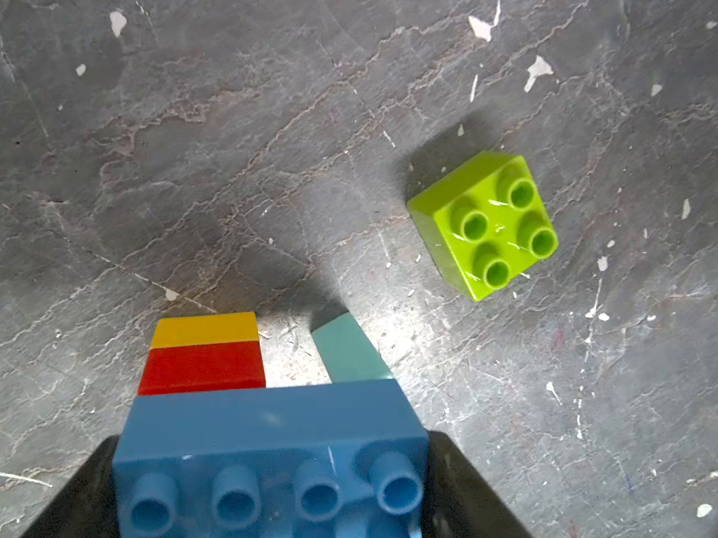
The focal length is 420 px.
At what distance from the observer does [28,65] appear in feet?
0.313

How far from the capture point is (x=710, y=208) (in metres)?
0.184

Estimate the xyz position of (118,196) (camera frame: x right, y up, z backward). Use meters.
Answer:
(-0.071, 0.020, -0.113)

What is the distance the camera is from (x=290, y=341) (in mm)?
144

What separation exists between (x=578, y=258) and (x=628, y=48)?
0.067 metres

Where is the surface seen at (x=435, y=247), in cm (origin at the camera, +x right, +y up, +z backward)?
(2.3, 0.7, -14.0)

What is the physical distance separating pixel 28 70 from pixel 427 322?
145 mm

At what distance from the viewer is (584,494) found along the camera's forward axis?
207 mm

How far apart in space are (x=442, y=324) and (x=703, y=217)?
0.106 meters

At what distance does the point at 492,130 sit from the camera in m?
0.146

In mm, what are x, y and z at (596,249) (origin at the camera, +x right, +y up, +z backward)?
(83, 8, -173)

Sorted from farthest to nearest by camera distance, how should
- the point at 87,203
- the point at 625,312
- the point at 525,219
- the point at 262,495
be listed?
1. the point at 625,312
2. the point at 525,219
3. the point at 87,203
4. the point at 262,495

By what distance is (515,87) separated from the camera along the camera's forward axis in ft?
0.474

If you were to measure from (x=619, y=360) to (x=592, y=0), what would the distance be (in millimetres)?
124

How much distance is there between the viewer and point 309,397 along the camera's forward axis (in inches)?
3.63

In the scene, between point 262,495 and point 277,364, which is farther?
point 277,364

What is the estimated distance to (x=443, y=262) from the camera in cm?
14.2

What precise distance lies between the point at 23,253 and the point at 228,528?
3.66 inches

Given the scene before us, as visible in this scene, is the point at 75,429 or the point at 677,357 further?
the point at 677,357

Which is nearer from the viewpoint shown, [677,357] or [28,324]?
[28,324]

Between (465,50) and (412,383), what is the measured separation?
0.107 m

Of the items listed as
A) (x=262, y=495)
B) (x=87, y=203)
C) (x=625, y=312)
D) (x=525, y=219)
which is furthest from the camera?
(x=625, y=312)

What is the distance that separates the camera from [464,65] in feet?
0.449
